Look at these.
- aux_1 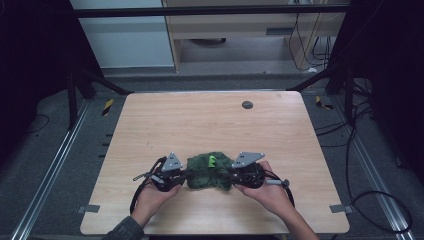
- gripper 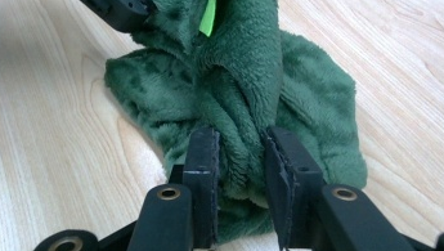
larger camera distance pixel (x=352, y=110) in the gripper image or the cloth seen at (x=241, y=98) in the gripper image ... pixel (x=352, y=110) in the gripper image
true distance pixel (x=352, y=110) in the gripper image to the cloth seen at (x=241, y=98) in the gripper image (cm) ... 7
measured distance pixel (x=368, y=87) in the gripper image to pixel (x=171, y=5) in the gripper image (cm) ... 16
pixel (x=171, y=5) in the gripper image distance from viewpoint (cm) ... 15
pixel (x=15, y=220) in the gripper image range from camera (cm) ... 15
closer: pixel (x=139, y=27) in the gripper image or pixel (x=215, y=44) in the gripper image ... pixel (x=215, y=44) in the gripper image
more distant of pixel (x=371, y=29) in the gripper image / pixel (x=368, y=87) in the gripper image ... pixel (x=371, y=29) in the gripper image
